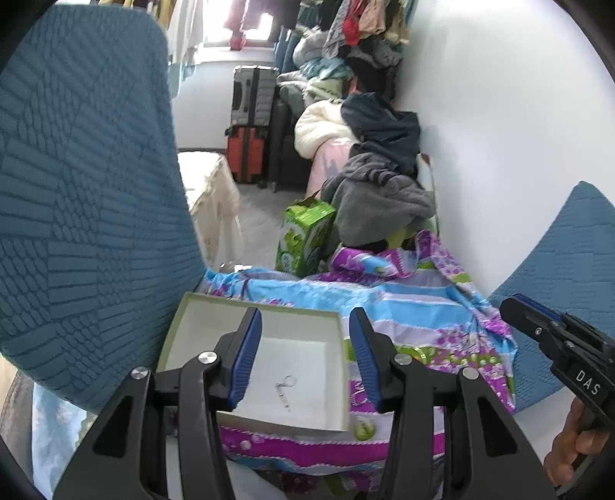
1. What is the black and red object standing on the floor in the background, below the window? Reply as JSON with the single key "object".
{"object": "suitcase"}
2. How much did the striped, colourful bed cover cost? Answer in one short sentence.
The photo doesn't show what it cost, so I can't tell.
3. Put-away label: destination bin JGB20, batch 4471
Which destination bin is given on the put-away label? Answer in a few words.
Bin JGB20
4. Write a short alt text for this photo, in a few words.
Gripper over a shallow tray in a cluttered bedroom
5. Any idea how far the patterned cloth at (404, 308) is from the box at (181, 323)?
0.457 m
